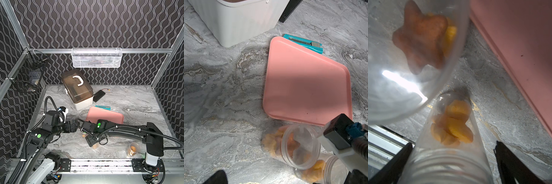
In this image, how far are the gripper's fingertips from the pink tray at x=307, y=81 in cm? About 31.8cm.
